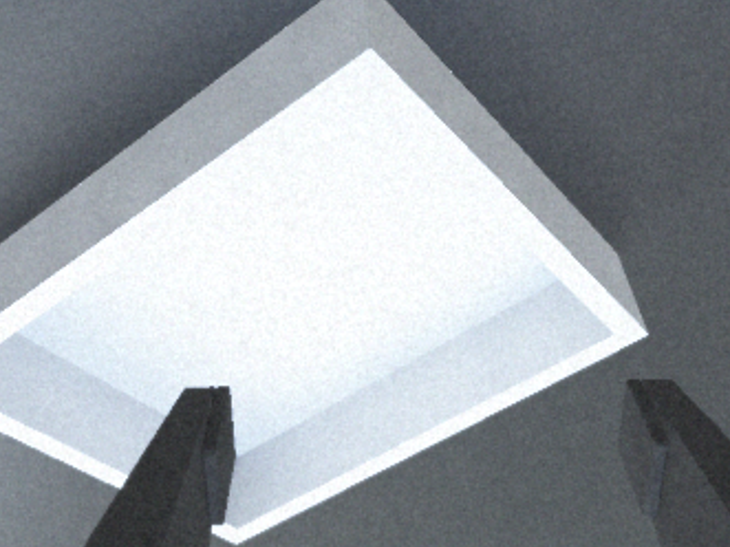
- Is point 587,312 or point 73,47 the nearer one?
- I'd say point 73,47.
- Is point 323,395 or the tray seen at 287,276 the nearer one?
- I'd say the tray seen at 287,276.
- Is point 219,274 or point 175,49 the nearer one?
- I'd say point 175,49.
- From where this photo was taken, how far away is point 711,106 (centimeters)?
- That's 18.0 cm.
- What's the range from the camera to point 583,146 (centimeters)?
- I'd say 18.5 cm.
